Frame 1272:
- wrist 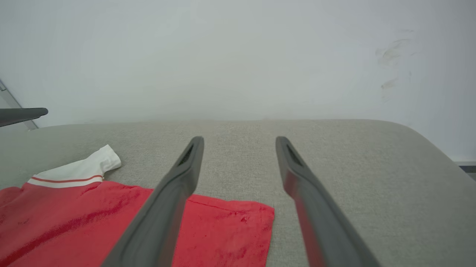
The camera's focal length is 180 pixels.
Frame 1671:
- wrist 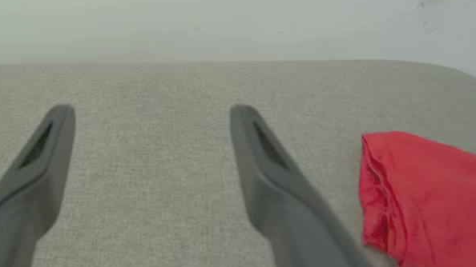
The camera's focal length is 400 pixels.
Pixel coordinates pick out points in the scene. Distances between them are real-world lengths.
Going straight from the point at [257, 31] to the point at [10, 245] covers 0.654 meters.
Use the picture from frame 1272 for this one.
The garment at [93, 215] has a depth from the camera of 0.239 meters.
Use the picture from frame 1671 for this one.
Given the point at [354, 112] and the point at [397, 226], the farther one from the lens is the point at [354, 112].
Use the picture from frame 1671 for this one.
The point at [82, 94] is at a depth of 0.425 meters.
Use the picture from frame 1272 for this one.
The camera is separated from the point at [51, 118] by 0.756 meters.
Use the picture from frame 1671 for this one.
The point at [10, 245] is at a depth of 0.062 meters.
